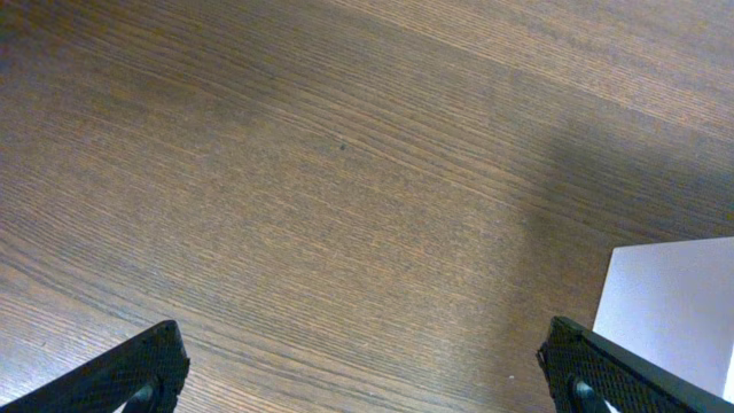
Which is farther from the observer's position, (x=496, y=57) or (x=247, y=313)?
(x=496, y=57)

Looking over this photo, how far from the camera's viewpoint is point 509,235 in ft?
0.851

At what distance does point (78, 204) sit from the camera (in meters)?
0.253

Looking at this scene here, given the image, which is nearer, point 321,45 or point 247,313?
point 247,313

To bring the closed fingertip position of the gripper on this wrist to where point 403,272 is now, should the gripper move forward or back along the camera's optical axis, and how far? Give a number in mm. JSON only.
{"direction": "forward", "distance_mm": 157}

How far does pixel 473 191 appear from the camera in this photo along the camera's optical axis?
0.265 metres

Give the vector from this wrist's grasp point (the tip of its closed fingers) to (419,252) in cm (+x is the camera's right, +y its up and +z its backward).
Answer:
(3.6, 0.3, -16.0)

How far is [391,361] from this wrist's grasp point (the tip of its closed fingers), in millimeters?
161

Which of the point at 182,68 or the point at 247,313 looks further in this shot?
the point at 182,68

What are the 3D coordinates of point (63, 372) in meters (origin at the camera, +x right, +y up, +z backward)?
(-0.193, -0.104, -0.233)

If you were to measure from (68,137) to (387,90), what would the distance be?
0.756 ft

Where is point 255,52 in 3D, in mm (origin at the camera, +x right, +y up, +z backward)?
(-85, 117, -279)

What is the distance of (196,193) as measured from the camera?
10.13 inches

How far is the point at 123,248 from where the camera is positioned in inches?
9.78

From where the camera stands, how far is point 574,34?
0.956 ft

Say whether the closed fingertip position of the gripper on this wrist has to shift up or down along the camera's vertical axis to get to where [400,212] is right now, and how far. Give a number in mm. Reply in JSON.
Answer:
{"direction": "up", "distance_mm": 30}

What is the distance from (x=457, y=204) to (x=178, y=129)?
20.6cm

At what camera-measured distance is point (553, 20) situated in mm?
294

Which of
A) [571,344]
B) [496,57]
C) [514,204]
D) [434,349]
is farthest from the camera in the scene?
[496,57]

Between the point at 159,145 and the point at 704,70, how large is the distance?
1.370ft

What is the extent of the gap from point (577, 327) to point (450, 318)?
170mm

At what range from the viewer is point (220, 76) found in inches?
10.81

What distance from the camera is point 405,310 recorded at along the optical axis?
9.74 inches

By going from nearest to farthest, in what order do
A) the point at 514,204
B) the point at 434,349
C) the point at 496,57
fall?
the point at 434,349, the point at 514,204, the point at 496,57

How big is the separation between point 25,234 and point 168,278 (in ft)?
0.333

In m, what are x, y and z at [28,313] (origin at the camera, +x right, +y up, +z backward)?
(-0.220, -0.069, -0.239)

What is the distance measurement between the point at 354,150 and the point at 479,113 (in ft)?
0.320
